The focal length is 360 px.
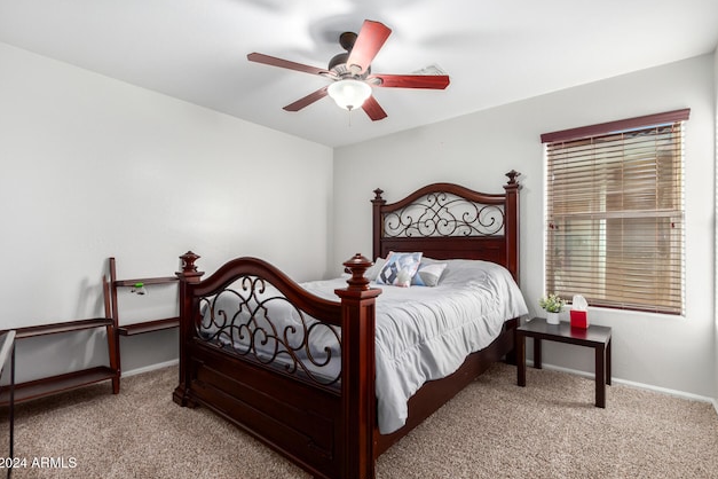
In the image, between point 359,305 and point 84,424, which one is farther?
point 84,424

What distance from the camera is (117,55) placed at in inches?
104

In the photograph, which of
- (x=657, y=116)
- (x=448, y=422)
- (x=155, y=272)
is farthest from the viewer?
(x=155, y=272)

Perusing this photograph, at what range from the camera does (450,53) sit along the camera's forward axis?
2555 mm

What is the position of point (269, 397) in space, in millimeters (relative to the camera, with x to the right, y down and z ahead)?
(-482, 850, 1954)

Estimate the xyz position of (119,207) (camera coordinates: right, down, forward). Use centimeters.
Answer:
(-201, -27, 305)

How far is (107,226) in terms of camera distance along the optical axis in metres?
2.98

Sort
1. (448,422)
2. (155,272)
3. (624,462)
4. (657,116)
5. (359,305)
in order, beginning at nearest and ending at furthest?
(359,305) < (624,462) < (448,422) < (657,116) < (155,272)

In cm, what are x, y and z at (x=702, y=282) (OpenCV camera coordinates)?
(245, 31, 256)

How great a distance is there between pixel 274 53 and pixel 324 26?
1.64 ft

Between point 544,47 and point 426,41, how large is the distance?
32.9 inches

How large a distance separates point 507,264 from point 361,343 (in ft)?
7.56

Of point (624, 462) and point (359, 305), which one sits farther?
point (624, 462)

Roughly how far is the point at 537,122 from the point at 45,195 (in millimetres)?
4091

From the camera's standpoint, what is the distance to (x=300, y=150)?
15.0 feet

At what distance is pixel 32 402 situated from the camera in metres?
2.59

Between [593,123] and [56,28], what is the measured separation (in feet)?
13.1

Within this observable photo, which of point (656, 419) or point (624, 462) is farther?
point (656, 419)

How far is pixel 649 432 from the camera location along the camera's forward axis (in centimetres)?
214

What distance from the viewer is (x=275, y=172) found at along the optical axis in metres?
4.29

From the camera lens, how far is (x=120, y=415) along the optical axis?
7.80 feet

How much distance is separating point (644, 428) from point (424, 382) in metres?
1.50

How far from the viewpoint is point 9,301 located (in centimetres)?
254
